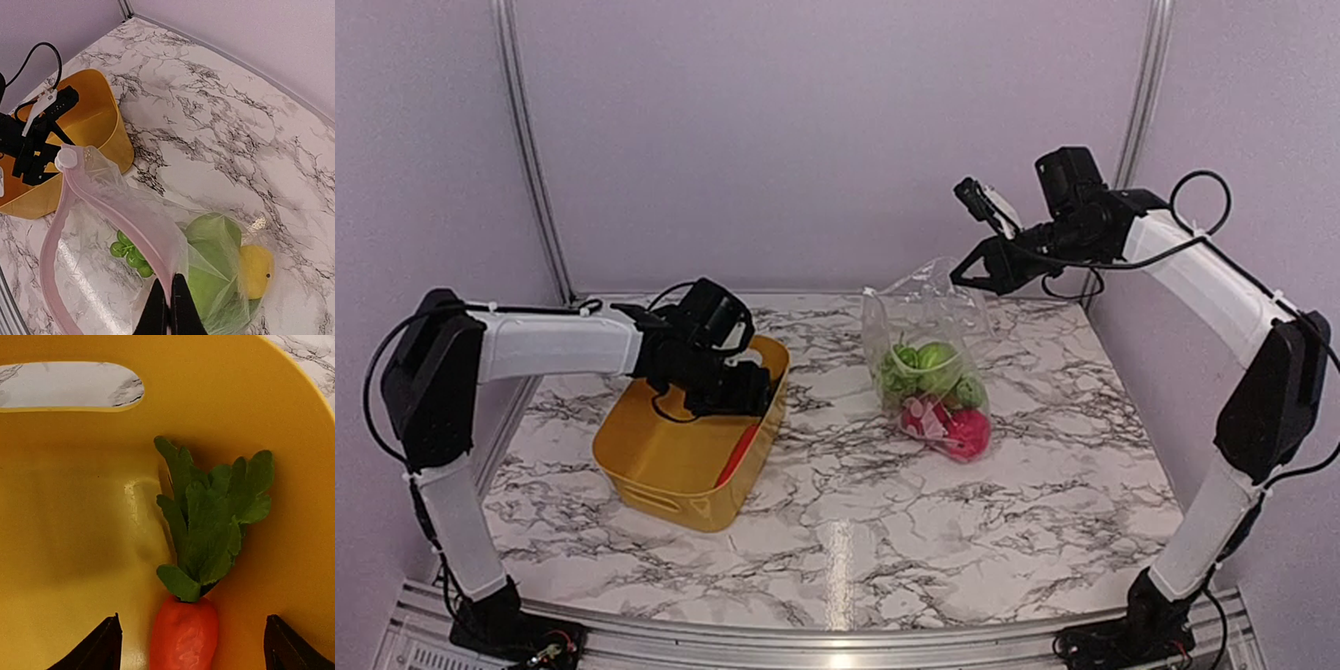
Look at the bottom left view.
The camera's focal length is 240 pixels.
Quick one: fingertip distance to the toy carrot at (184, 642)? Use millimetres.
About 32 millimetres.

